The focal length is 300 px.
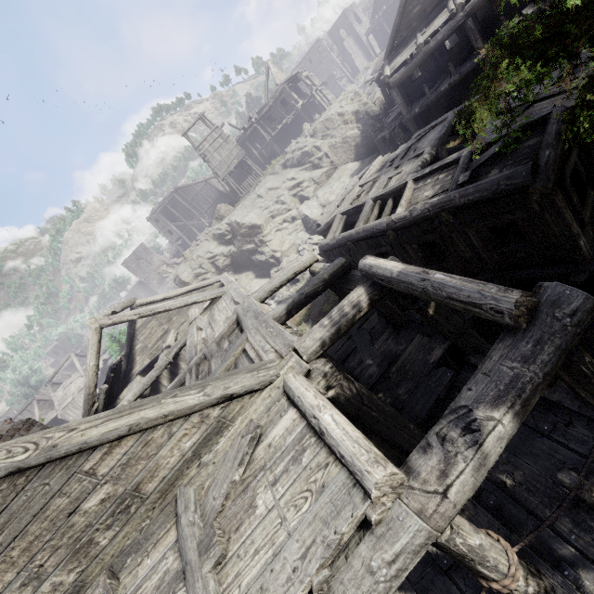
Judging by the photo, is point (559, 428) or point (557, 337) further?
point (559, 428)

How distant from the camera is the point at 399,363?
7.26 meters

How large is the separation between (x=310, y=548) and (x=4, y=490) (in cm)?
389

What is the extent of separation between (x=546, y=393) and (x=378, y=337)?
13.6 ft

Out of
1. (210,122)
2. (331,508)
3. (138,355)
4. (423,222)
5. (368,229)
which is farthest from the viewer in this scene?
(210,122)

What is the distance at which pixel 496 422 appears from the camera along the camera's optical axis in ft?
9.67

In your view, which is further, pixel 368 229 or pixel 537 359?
pixel 368 229

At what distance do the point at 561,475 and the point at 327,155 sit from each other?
27.7 metres

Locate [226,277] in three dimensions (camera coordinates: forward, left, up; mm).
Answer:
(15242, 3596, 1024)

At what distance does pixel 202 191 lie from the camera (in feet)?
164

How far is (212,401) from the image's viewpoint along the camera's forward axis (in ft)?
14.3

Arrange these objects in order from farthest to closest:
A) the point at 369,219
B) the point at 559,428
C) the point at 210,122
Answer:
the point at 210,122 → the point at 369,219 → the point at 559,428

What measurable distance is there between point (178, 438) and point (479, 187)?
8593mm

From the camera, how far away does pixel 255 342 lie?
20.5 ft

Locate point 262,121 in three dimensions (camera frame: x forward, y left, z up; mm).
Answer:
(36531, 4281, 21633)

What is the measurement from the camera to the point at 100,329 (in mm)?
12047

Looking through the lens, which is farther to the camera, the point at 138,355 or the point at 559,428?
the point at 138,355

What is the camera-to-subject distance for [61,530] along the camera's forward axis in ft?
13.3

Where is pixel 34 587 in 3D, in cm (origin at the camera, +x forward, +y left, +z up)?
(406, 358, -396)

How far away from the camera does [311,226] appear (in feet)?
80.0

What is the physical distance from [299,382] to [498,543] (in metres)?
2.89

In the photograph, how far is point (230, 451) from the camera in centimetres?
426

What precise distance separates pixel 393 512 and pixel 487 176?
863cm
